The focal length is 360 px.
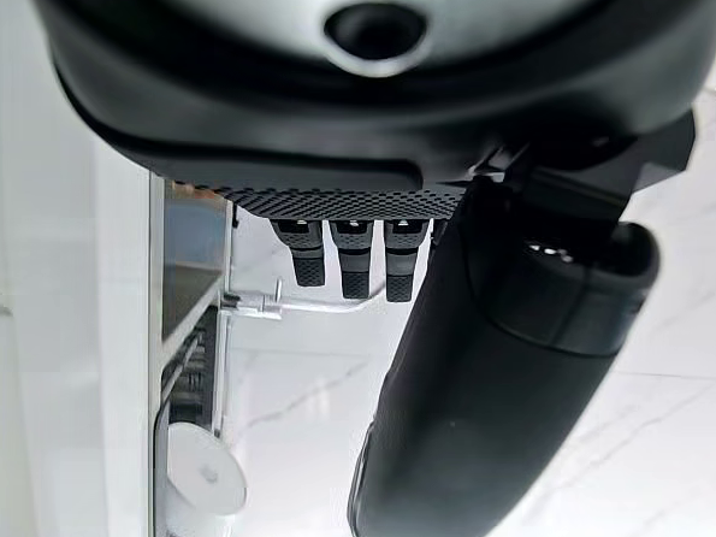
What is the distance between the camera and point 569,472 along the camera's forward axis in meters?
0.87

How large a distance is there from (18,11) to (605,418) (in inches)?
44.51

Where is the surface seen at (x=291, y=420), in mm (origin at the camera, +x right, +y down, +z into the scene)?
(-145, 336, 797)

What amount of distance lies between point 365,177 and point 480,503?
69 mm

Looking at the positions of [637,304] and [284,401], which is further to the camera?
[284,401]

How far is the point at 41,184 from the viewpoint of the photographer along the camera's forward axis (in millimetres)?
161

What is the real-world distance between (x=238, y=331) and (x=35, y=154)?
0.60 metres

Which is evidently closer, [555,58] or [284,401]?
[555,58]

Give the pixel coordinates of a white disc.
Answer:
(206,479)

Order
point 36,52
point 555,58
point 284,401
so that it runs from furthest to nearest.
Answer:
point 284,401 → point 36,52 → point 555,58

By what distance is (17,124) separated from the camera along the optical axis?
155 millimetres

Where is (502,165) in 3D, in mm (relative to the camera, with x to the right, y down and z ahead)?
(23, -17, 59)

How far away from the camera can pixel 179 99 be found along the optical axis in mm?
55

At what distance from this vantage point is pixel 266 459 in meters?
0.80

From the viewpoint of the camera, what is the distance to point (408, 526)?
79mm

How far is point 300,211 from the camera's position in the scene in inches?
3.98

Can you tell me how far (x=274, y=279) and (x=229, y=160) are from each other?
668mm

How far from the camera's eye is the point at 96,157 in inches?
6.46
